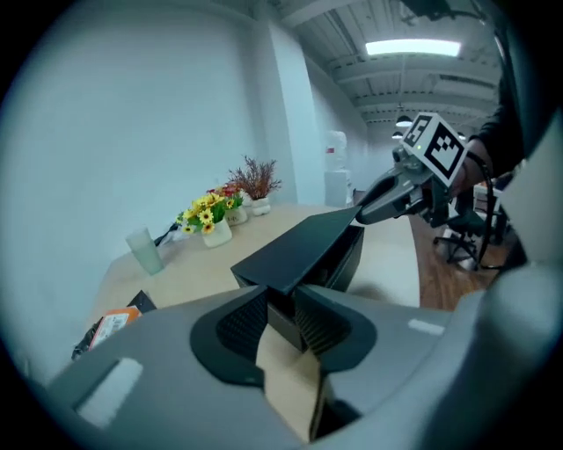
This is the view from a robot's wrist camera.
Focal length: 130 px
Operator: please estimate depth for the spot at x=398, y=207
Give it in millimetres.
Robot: I'd estimate 150 mm.
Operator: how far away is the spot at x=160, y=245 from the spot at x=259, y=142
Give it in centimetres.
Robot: ~105.1 cm
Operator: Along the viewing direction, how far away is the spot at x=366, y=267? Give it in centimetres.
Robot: About 25.2 cm from the camera.
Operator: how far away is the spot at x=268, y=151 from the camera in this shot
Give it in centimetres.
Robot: Roughly 114.3 cm from the viewpoint.
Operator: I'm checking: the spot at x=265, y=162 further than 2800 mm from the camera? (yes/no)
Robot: No.
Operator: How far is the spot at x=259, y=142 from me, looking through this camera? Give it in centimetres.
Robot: I'd say 105.0 cm.
